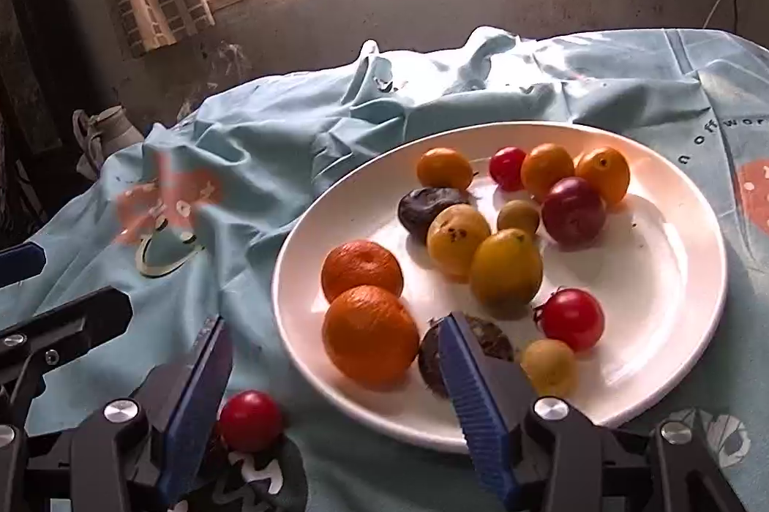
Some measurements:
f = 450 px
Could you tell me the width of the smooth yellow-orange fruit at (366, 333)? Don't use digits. four centimetres
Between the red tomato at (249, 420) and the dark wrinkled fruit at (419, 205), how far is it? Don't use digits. sixteen centimetres
